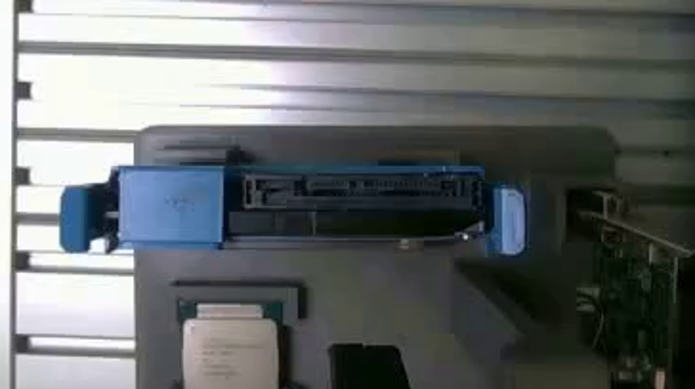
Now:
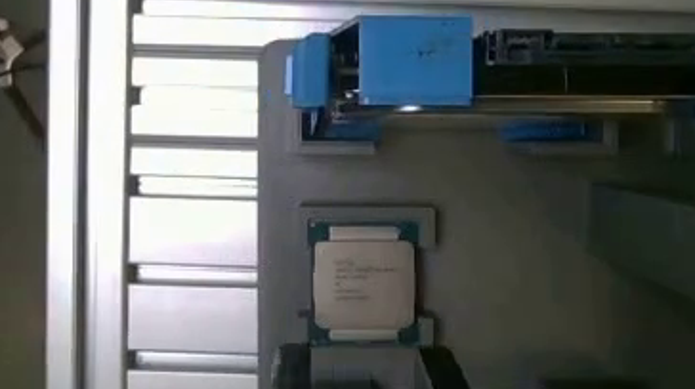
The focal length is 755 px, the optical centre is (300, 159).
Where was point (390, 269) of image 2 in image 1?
[255, 346]
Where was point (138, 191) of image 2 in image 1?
[26, 266]
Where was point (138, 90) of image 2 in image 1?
[26, 171]
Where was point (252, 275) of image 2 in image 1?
[133, 347]
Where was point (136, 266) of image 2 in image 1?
[26, 337]
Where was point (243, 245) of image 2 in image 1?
[125, 317]
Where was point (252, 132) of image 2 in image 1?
hidden
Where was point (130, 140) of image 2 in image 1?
[17, 218]
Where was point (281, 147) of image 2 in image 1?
hidden
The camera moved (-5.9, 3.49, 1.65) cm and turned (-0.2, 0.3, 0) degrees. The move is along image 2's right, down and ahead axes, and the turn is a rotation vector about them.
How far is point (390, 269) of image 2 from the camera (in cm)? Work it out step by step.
In image 1: (255, 346)
Lens distortion: small
Without the rotation = (255, 346) rotated by (0.2, -0.3, 0) degrees = (251, 343)
Parallax in x = 251 - 390 = -139 px
Pixels from centre = 251 - 300 = -49 px
Depth = (focal length × move right - pixels from centre × move ahead) / parallax = (755 × (-5.9) - (-49) × 1.65) / (-139) = (-4454.5 - (-80.85)) / (-139) = -4373.65 / (-139) = 31.5 cm
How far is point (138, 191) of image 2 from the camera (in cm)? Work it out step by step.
In image 1: (26, 266)
Lens distortion: small
Without the rotation = (26, 266) rotated by (0.2, -0.3, 0) degrees = (22, 264)
Parallax in x = 22 - 138 = -116 px
Pixels from centre = 22 - 300 = -278 px
Depth = (focal length × move right - pixels from centre × move ahead) / parallax = (755 × (-5.9) - (-278) × 1.65) / (-116) = (-4454.5 - (-458.7)) / (-116) = -3995.8 / (-116) = 34.4 cm
